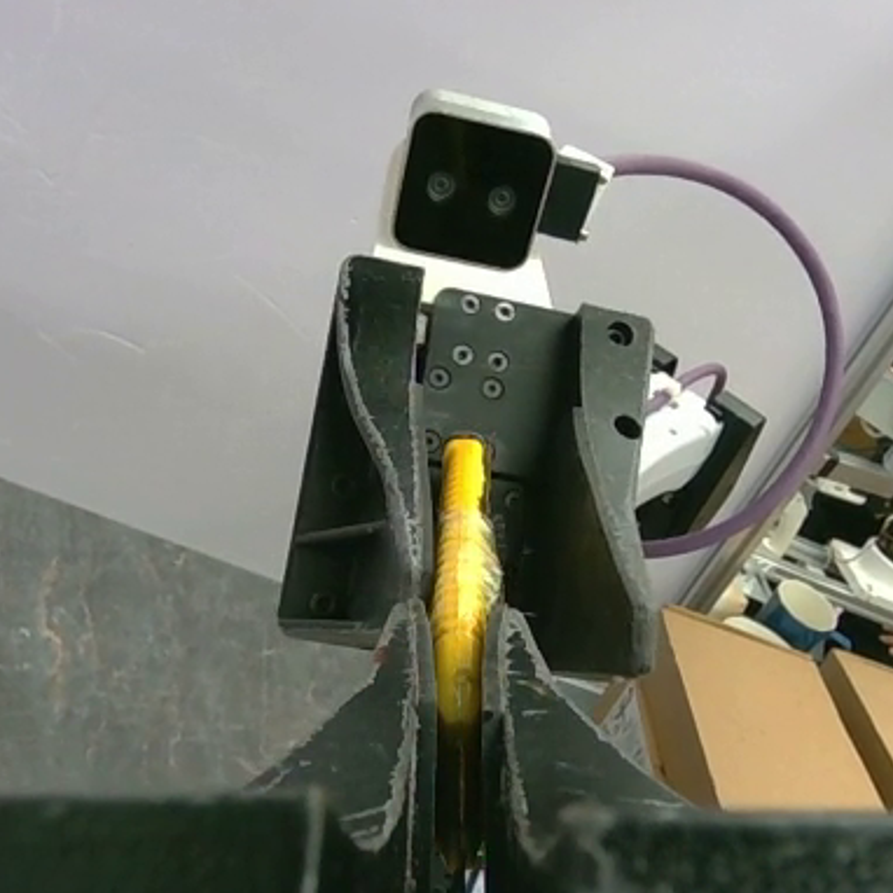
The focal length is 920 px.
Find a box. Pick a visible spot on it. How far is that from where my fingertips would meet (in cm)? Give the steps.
Where the fingertips would meet: pixel (466, 618), depth ~ 14.9 cm
Box: pixel (746, 728), depth ~ 79.9 cm
Forward = object depth - fingertip depth = 79.9 - 14.9 = 65.0 cm
Right of the fingertips ~ 23.8 cm
Down from the fingertips ~ 17.8 cm
Straight-line distance = sqrt(forward**2 + right**2 + down**2) = sqrt(65.0**2 + 23.8**2 + 17.8**2) = 71.5 cm
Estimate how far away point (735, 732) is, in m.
0.79
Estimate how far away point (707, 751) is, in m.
0.75
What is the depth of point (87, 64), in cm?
75.4
